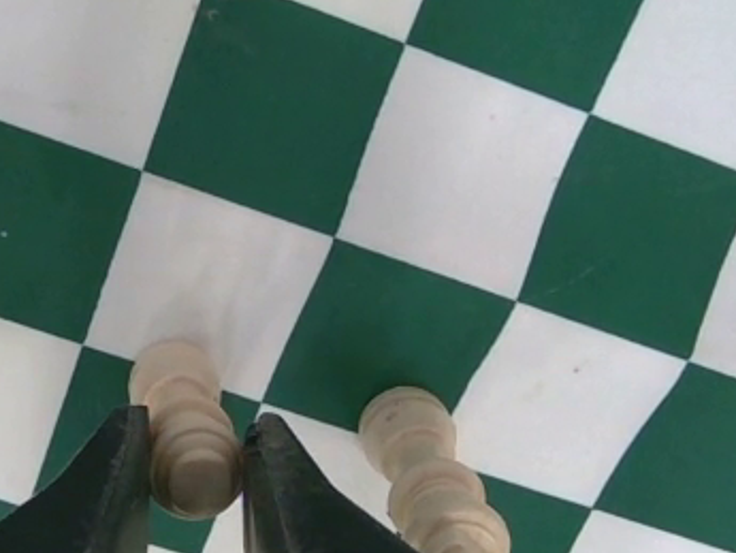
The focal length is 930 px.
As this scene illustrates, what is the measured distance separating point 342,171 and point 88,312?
0.179 feet

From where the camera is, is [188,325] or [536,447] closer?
[188,325]

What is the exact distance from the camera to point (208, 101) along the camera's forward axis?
0.540 ft

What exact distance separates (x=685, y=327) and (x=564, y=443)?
3.2 centimetres

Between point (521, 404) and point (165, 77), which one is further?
point (521, 404)

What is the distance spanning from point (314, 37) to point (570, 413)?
9.0cm

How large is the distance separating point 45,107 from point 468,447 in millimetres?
106

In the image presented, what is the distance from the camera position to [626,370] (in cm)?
19.2

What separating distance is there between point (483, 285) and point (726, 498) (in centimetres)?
7.3

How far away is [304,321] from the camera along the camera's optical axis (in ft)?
0.58

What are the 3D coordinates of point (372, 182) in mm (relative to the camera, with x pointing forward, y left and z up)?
(174, 0, 17)

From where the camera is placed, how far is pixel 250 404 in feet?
0.59

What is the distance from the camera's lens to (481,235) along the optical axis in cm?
18.0

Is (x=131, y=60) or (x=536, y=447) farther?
(x=536, y=447)

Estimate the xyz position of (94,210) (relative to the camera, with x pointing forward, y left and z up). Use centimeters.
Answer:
(16.5, 5.0, 1.2)

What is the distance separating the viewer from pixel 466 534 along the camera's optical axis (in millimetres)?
144

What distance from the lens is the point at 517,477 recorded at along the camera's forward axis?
7.71 inches

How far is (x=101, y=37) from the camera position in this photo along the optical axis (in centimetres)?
15.8

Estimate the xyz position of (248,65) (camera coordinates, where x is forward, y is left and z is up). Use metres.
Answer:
(0.165, 0.022, 0.038)

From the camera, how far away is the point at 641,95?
0.18 metres
